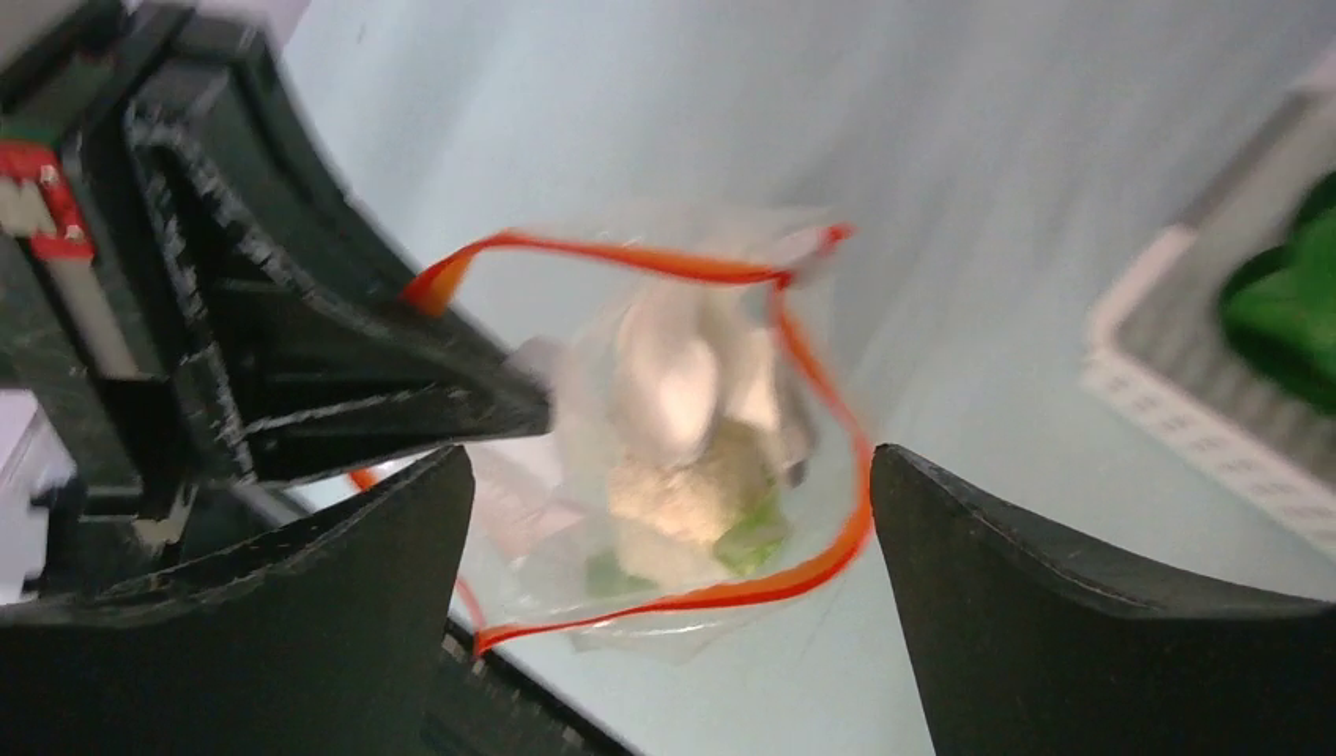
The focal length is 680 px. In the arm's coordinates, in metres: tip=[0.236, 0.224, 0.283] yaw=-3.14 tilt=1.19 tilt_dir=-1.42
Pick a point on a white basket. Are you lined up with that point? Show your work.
White basket: at (1259, 463)
Going straight down, the gripper lands at: (832, 530)
Offset right in the image ≈ 0.186 m
Offset up in the image ≈ 0.020 m
Image right, in the arm's axes = (cos(yaw), sin(yaw)) = (cos(-3.14), sin(-3.14)) = (-1.000, -0.002)
Image up, in the arm's axes = (-sin(yaw), cos(yaw)) = (0.002, -1.000)
Move = offset right * image right + offset up * image up = 0.186 * (-1.000, -0.002) + 0.020 * (0.002, -1.000) = (-0.186, -0.020) m
Goal = tip + move = (0.236, 0.224) + (-0.186, -0.020) = (0.050, 0.204) m
Length of the move = sqrt((-0.186)^2 + (-0.020)^2) = 0.187 m
Lined up (within 0.02 m)? 0.187 >= 0.02, so no
